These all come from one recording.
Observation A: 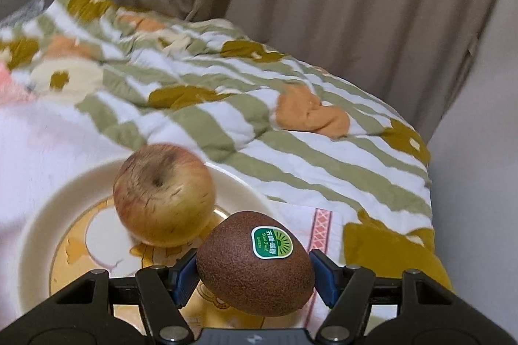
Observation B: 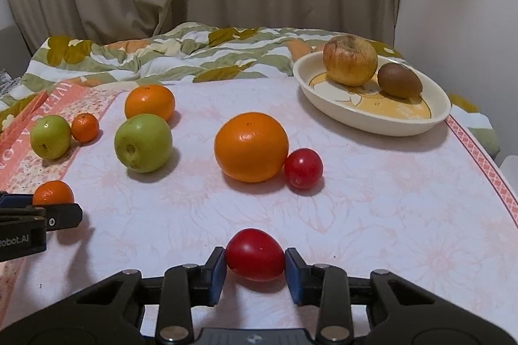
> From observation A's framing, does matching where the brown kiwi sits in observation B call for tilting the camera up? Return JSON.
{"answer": "no"}
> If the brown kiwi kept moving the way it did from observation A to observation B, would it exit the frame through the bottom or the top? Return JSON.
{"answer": "the top"}
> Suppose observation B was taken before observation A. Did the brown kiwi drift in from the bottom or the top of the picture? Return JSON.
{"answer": "the top"}
